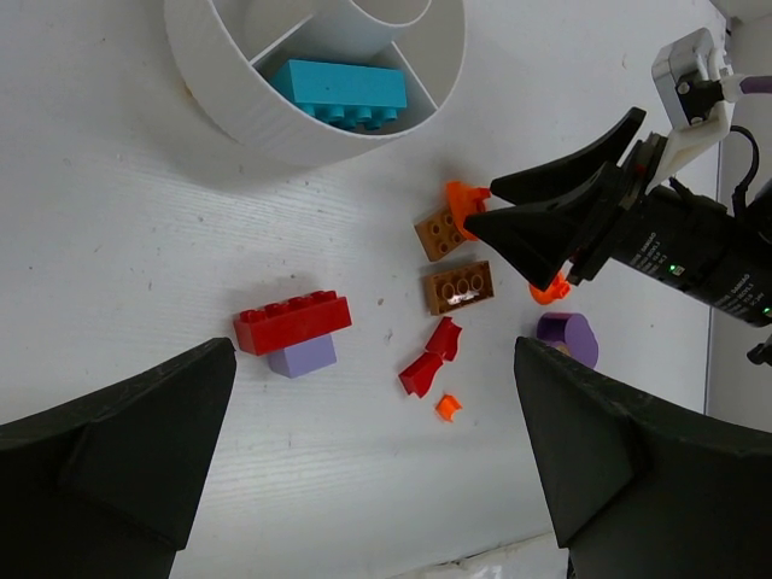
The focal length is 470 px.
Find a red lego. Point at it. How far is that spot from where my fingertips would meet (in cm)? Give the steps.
Where the fingertips would meet: pixel (370, 347), depth ≈ 14.9 cm
Red lego: pixel (278, 326), depth ≈ 27.1 cm
Ahead = object depth − fingertip depth = 27.1 − 14.9 = 12.2 cm
Right of the fingertips ≈ -5.8 cm
Down from the fingertips ≈ 0.1 cm
Straight-line distance = √(ahead² + right² + down²) = √(12.2² + (-5.8)² + 0.1²) = 13.5 cm
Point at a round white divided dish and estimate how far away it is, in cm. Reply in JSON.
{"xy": [226, 63], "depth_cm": 20.3}
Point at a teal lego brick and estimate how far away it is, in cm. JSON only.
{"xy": [346, 95], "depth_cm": 22.6}
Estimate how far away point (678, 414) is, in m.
0.084
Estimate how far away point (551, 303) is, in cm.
46.3
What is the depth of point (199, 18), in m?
0.199
